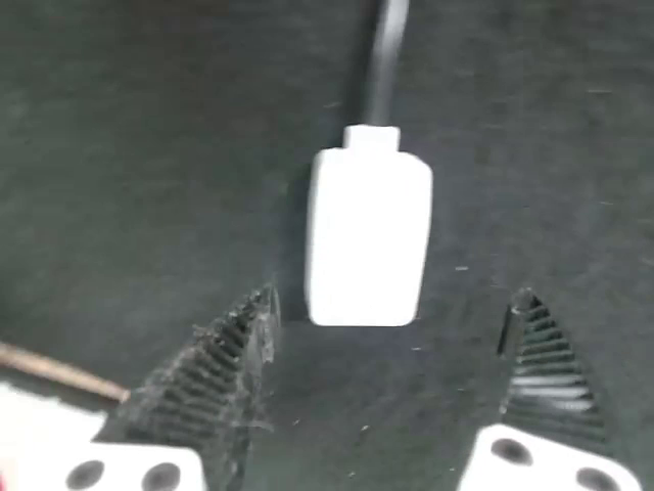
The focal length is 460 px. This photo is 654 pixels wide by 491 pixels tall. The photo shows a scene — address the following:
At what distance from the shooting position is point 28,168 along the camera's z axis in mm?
122

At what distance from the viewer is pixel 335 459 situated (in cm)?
17.1

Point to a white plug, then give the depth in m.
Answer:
[368,234], 0.127 m

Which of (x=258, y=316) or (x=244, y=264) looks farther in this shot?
(x=244, y=264)

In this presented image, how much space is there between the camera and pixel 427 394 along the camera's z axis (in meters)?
0.17

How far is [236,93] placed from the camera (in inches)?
4.89

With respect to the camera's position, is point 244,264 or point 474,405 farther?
point 474,405

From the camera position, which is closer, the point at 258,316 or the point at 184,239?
the point at 258,316

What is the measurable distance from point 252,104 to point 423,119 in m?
0.05

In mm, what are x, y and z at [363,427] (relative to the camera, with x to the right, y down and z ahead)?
(15, 68, 168)

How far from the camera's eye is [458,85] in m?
0.13

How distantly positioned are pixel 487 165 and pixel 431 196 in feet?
0.06

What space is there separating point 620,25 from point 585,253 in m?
0.07

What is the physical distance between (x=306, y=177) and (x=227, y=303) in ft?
0.15

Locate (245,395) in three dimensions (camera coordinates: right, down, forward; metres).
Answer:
(-0.016, 0.034, 0.099)

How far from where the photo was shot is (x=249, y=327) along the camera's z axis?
111mm

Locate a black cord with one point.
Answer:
(383,51)

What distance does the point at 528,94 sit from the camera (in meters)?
0.14

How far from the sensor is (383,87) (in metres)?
0.13
